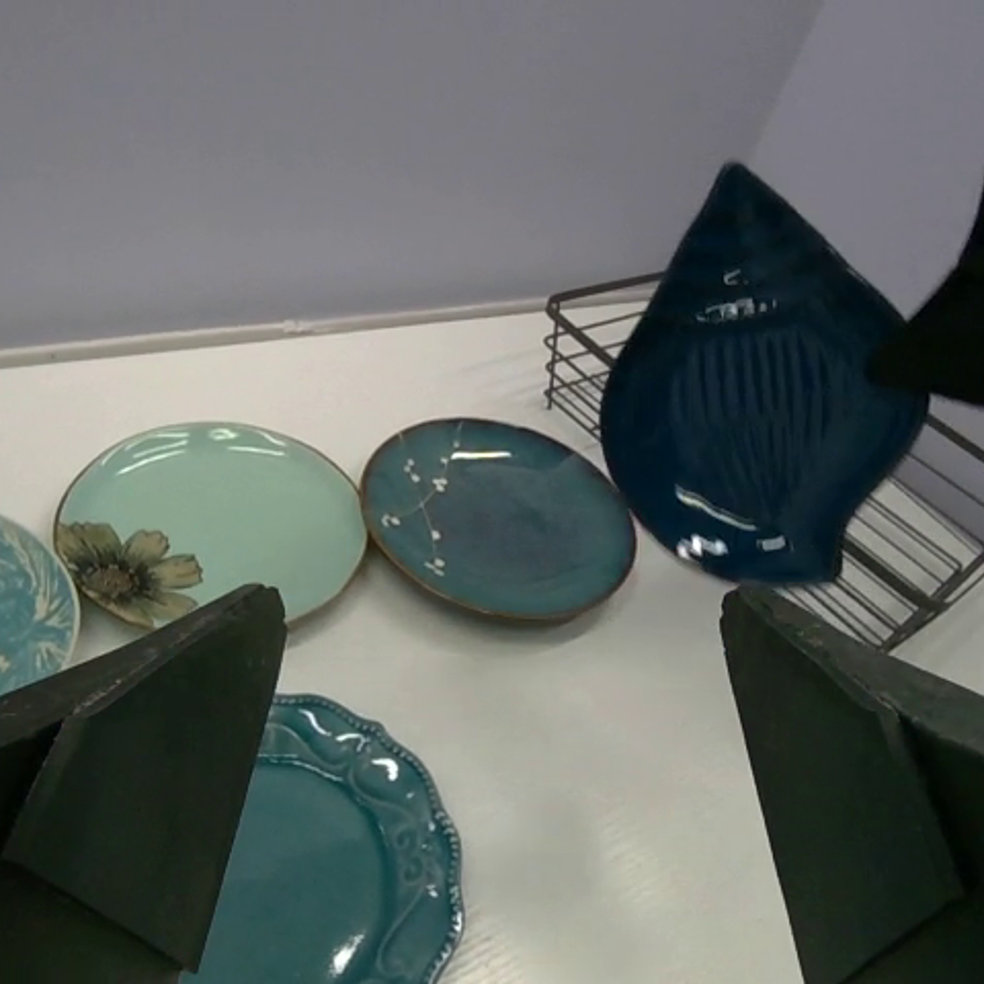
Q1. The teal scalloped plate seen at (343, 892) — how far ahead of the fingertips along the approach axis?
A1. Approximately 1.9 cm

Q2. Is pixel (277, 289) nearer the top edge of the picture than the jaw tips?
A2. Yes

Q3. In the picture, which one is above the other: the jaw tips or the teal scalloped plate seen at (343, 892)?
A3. The jaw tips

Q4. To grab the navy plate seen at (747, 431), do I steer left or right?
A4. Right

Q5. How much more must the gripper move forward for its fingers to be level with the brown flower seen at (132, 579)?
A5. Approximately 19.4 cm

